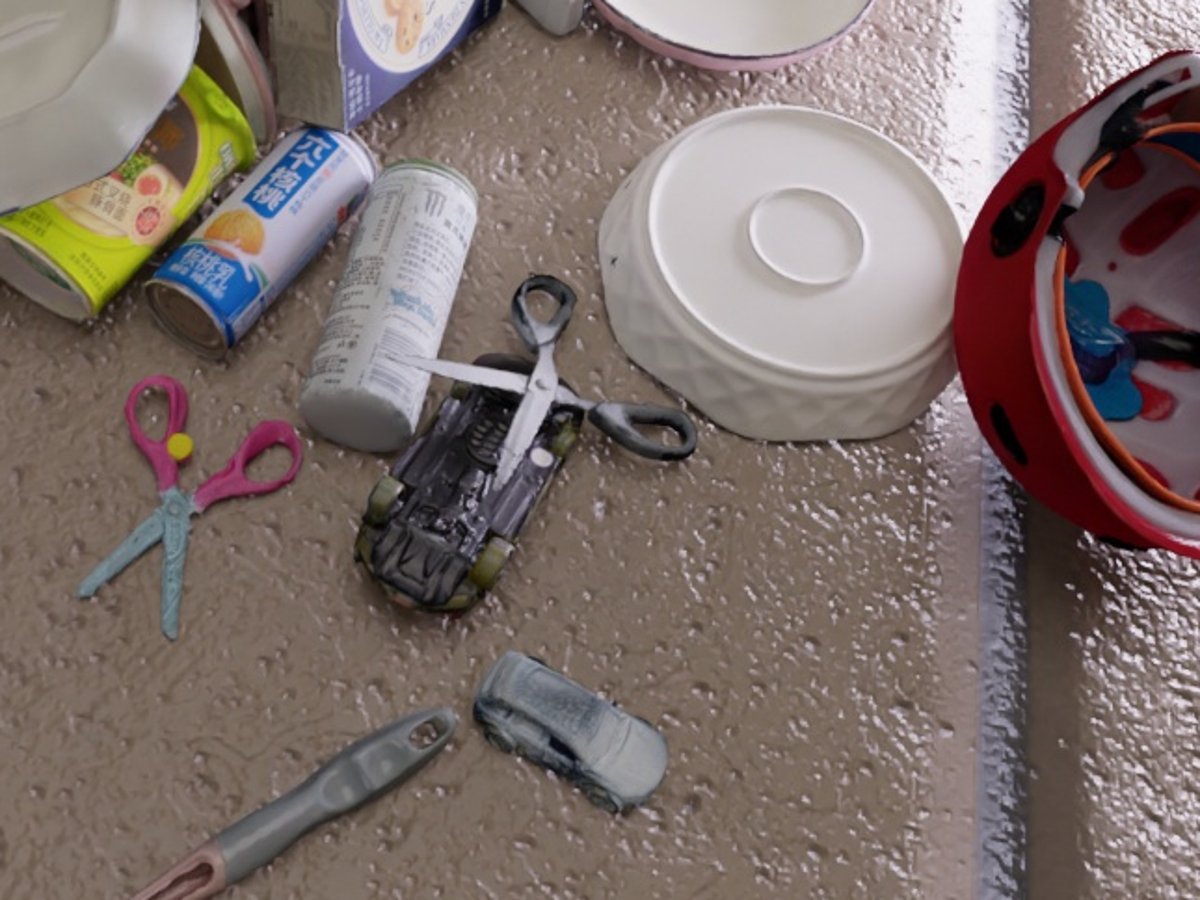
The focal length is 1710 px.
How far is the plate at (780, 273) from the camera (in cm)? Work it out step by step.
Opposite edges: (596, 243), (964, 243)
Real size parallel to the image plane ≈ 19.4 cm
Apparent size = 964 - 596 = 368 px
Depth = focal length * real size / apparent size = 1710 * 19.4 / 368 = 90.1 cm
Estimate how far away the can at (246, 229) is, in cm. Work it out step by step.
Opposite edges: (357, 138), (170, 333)
Real size parallel to the image plane ≈ 13.8 cm
Apparent size = sqrt((357 - 170)^2 + (333 - 138)^2) = 270 px
Depth = focal length * real size / apparent size = 1710 * 13.8 / 270 = 87.4 cm
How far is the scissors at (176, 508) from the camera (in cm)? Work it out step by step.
Opposite edges: (255, 426), (171, 640)
Real size parallel to the image plane ≈ 11.0 cm
Apparent size = sqrt((255 - 171)^2 + (640 - 426)^2) = 230 px
Depth = focal length * real size / apparent size = 1710 * 11.0 / 230 = 81.8 cm
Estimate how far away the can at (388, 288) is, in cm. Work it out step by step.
Opposite edges: (440, 165), (345, 447)
Real size parallel to the image plane ≈ 15.0 cm
Apparent size = sqrt((440 - 345)^2 + (447 - 165)^2) = 298 px
Depth = focal length * real size / apparent size = 1710 * 15.0 / 298 = 86.1 cm
